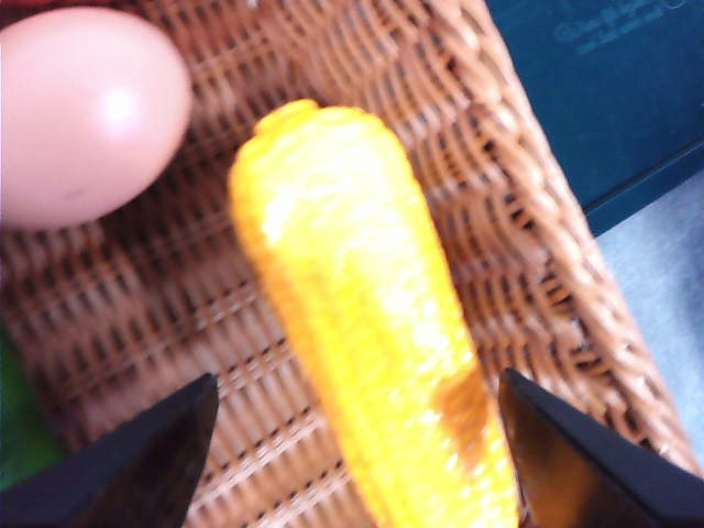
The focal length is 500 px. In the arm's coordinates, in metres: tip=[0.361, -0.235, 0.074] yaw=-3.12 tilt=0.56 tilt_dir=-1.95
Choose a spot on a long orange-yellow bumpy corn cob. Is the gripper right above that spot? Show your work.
Long orange-yellow bumpy corn cob: at (369, 342)
Spot straight below the gripper: (364, 384)
Offset right in the picture ~ -0.001 m
Offset up in the picture ~ 0.010 m
Picture right, in the arm's axes = (cos(yaw), sin(yaw)) = (cos(-3.12), sin(-3.12)) = (-1.000, -0.022)
Picture up, in the arm's axes = (-sin(yaw), cos(yaw)) = (0.022, -1.000)
Move = offset right * picture right + offset up * picture up = -0.001 * (-1.000, -0.022) + 0.010 * (0.022, -1.000) = (0.001, -0.010) m
Target = tip + move = (0.361, -0.235) + (0.001, -0.010) = (0.362, -0.245) m
Distance to move = sqrt(0.001**2 + (-0.010)**2) = 0.010 m
Lined up (within 0.02 m)? 0.010 < 0.02, so yes
